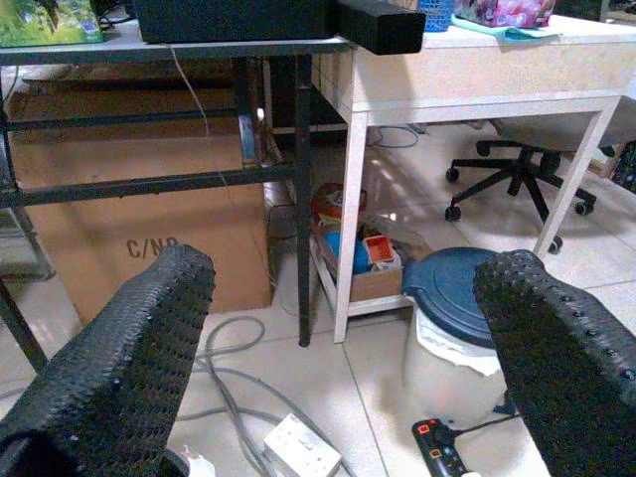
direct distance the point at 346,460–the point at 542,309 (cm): 85
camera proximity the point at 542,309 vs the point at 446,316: point at 542,309
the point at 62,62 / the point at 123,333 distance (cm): 61
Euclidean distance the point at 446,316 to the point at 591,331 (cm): 67
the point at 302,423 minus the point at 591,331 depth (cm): 76
